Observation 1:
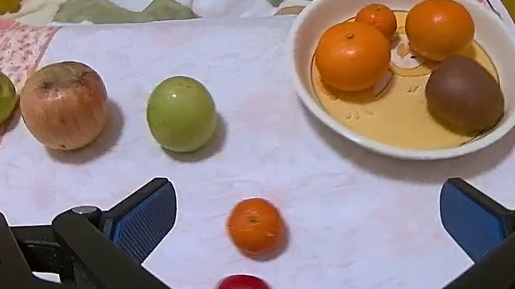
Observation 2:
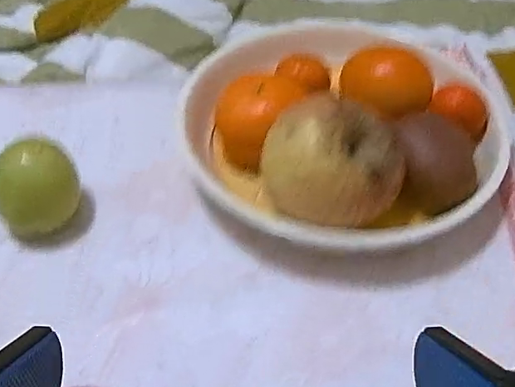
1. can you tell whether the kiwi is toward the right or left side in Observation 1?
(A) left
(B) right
B
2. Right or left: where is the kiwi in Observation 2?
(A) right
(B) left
A
